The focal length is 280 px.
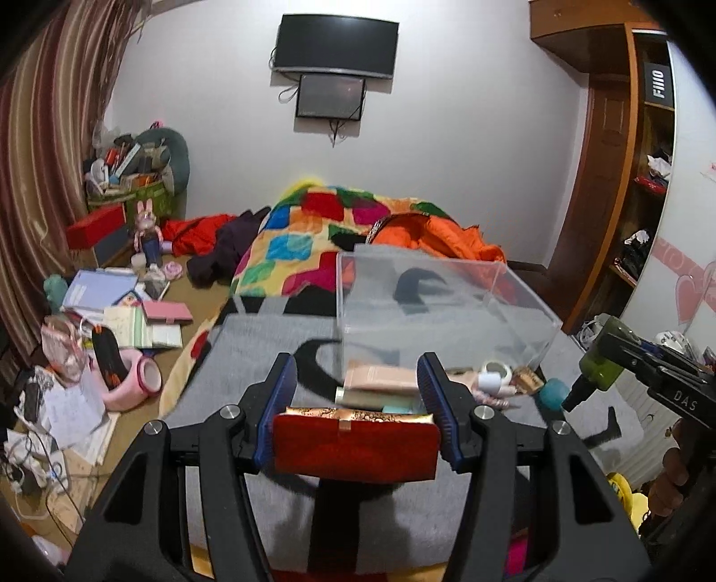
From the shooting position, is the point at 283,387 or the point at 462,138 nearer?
the point at 283,387

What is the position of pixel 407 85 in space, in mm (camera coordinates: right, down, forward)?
(318, -1310, 1398)

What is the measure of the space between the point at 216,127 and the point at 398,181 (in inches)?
51.14

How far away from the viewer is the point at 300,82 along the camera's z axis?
1281mm

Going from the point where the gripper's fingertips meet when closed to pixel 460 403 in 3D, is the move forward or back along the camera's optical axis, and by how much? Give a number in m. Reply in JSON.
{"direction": "back", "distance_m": 0.051}

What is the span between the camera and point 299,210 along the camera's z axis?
34.68 inches

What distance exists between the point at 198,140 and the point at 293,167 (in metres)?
0.713

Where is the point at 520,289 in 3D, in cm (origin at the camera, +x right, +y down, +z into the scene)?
(22.6, 0.1, 33.6)

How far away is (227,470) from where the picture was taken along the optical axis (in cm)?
5.0

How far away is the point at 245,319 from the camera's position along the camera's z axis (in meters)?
0.326

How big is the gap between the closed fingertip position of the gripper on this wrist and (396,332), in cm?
11.6

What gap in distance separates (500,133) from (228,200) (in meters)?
2.017

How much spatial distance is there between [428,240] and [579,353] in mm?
436

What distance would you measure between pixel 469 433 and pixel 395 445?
0.078 ft

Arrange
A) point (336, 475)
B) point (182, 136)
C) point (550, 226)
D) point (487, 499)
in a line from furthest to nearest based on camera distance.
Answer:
point (550, 226), point (182, 136), point (336, 475), point (487, 499)

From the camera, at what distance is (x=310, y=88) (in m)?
1.311

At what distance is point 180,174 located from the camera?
1.398 m

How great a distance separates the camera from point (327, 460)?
0.076 meters

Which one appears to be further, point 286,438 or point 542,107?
point 542,107

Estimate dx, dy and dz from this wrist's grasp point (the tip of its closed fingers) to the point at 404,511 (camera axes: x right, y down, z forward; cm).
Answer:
(3.4, 12.7, 1.8)

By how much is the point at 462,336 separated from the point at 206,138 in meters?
1.927

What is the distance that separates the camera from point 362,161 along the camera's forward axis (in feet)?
5.491

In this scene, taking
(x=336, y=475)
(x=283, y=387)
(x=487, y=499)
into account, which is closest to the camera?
(x=487, y=499)

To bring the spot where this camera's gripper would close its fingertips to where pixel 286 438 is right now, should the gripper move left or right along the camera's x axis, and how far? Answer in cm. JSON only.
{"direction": "left", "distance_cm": 2.3}

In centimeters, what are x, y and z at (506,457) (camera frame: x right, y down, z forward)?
(3.8, 4.3, 5.3)

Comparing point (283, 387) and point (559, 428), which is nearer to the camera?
point (559, 428)

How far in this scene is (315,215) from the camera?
0.886 m
